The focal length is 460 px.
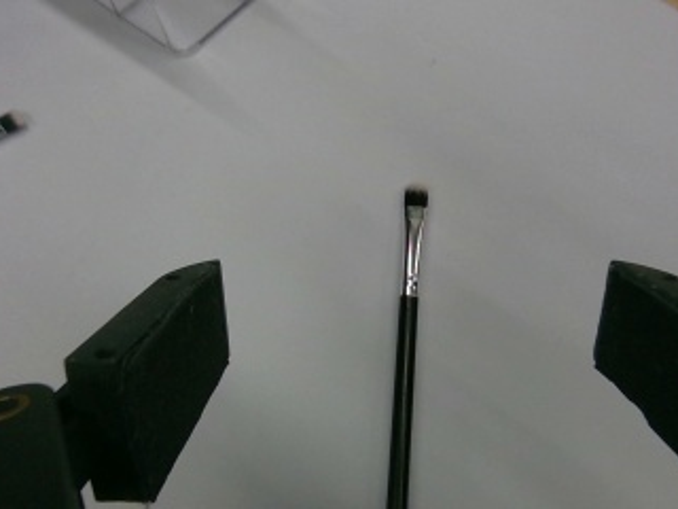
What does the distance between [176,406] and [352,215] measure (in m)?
0.130

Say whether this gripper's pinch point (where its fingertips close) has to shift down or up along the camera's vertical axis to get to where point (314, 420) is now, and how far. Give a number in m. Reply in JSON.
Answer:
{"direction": "down", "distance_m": 0.054}

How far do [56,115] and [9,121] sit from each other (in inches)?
0.70

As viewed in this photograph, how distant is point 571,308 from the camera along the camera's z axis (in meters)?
0.184

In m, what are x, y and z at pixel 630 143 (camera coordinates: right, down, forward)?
(0.141, -0.054, 0.213)

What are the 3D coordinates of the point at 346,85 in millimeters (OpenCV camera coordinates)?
(4, -81, 222)

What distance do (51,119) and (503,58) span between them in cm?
21.6

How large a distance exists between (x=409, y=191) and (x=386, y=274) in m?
0.040

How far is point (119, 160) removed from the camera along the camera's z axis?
20.5 centimetres

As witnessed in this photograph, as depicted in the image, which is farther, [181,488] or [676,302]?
[181,488]

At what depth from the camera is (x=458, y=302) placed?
0.184m

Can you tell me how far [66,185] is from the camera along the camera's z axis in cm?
20.1

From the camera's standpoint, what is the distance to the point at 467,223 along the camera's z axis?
197 millimetres

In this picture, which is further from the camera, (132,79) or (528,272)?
(132,79)

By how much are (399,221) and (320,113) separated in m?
0.065

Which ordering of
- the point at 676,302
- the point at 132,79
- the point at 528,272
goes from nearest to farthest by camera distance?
the point at 676,302
the point at 528,272
the point at 132,79

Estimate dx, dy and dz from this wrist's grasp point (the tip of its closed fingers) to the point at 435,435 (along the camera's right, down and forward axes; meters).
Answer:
(0.019, 0.060, 0.055)

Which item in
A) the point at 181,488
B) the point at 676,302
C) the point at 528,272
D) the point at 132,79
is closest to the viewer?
the point at 676,302

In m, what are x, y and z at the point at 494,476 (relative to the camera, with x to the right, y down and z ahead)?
(0.056, 0.080, 0.161)

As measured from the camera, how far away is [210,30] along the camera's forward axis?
229 millimetres

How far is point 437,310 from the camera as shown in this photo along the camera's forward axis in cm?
18.3

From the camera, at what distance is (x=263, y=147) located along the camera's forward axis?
0.209 m

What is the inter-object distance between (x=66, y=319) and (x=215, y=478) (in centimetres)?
8.2

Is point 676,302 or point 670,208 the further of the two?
point 670,208

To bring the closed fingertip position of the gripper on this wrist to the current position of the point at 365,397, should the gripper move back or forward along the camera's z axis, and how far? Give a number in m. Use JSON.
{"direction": "forward", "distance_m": 0.060}

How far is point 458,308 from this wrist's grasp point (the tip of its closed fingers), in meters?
0.080

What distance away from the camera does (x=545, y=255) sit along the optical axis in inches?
7.56
